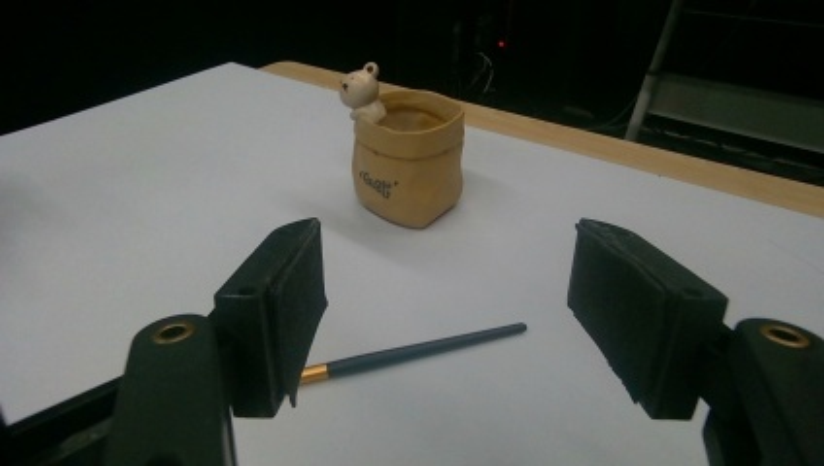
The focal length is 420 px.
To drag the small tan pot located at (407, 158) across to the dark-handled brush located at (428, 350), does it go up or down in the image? down
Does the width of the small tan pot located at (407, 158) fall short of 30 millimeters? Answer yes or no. no
